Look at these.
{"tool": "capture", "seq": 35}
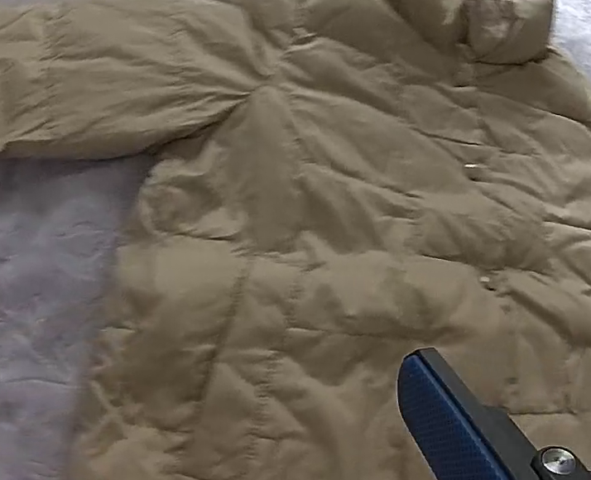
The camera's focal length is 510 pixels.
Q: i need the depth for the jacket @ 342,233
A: The depth is 32.8 centimeters.
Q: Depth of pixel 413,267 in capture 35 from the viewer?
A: Looks like 33.1 centimeters.
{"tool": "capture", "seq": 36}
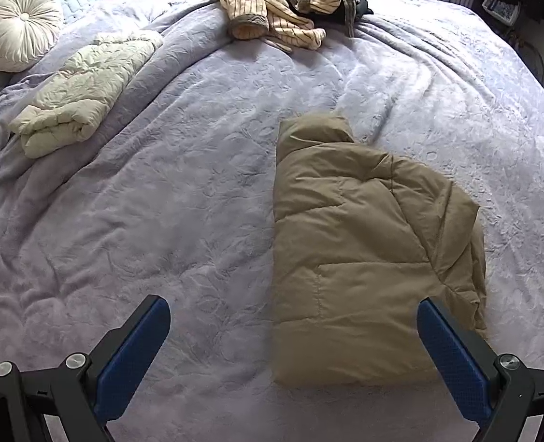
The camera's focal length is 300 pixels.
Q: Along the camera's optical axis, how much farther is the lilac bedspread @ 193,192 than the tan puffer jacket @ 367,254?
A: The lilac bedspread @ 193,192 sits 19.0 centimeters further back.
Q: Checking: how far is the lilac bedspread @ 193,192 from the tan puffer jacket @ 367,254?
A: ~31.9 centimeters
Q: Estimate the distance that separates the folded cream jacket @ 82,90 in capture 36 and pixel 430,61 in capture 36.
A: 90.1 centimeters or so.
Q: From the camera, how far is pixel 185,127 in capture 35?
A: It's 33.9 centimeters away.
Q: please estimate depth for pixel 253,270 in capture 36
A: Roughly 43.1 centimeters from the viewpoint.
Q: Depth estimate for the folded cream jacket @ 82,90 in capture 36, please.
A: 52.1 centimeters or so.
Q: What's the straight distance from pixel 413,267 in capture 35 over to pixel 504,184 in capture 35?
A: About 11.3 centimeters apart.
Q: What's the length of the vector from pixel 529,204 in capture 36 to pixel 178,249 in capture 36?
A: Estimated: 68.6 centimeters.
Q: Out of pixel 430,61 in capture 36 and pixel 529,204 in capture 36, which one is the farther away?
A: Pixel 430,61 in capture 36.
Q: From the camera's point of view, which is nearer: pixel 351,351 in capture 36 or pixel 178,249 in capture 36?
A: Pixel 351,351 in capture 36 is nearer.
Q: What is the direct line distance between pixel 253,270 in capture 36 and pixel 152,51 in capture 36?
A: The distance is about 62.0 centimeters.
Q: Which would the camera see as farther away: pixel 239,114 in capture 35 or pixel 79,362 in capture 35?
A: Pixel 239,114 in capture 35 is deeper.
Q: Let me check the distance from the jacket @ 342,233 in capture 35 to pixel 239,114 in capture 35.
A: Just about 10.6 centimeters.
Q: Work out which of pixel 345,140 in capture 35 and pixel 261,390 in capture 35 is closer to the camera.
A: Pretty sure it's pixel 261,390 in capture 35.
